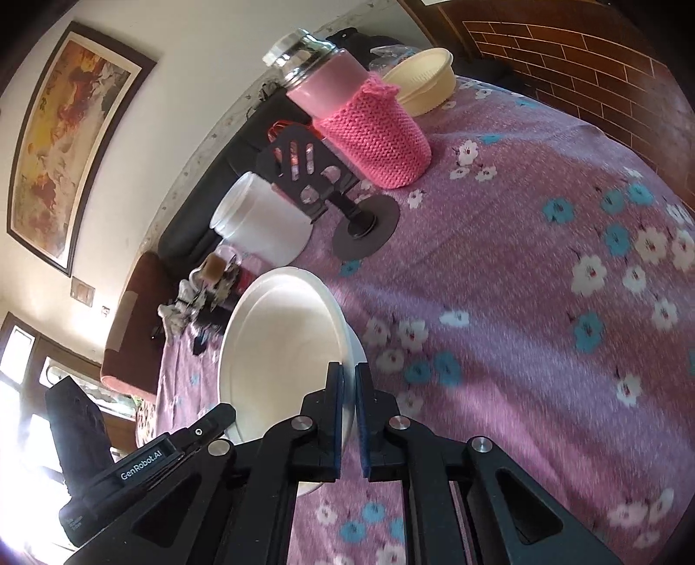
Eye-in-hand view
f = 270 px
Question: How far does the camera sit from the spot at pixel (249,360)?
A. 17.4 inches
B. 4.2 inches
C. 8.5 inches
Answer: C.

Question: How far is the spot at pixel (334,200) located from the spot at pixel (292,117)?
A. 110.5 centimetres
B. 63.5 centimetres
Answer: A.

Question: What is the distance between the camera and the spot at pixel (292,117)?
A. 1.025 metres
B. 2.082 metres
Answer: A.

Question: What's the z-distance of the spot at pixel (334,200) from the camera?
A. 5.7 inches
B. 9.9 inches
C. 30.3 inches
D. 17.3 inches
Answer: B.

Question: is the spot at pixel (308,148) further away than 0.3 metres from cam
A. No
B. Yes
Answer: A.

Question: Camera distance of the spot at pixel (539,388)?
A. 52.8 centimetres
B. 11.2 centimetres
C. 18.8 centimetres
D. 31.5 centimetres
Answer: B.

